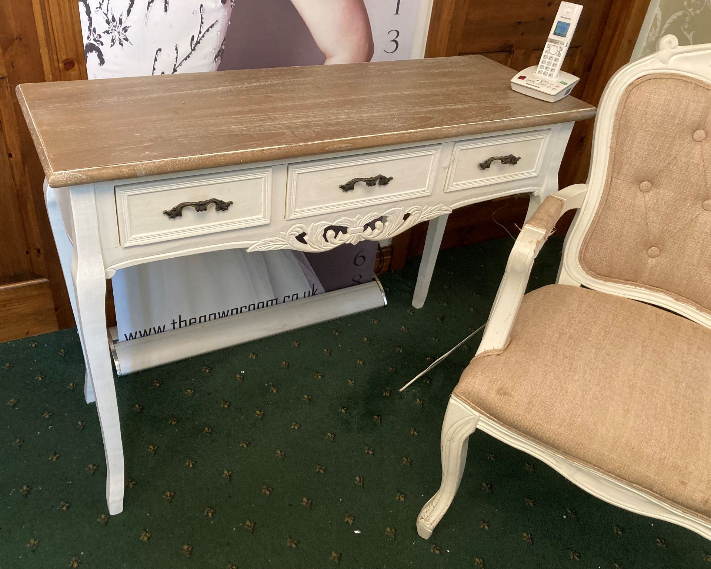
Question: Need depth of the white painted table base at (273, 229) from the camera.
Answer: Close to 173 cm.

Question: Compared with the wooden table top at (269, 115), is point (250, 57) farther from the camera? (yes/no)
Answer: Yes

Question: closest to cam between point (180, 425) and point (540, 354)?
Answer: That would be point (540, 354).

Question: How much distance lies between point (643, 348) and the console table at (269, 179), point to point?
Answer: It comes to 75 cm.

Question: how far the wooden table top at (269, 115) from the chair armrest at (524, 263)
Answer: approx 53 cm

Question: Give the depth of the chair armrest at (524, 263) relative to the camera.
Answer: Its depth is about 167 cm.

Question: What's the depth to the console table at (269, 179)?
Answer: About 166 cm from the camera.

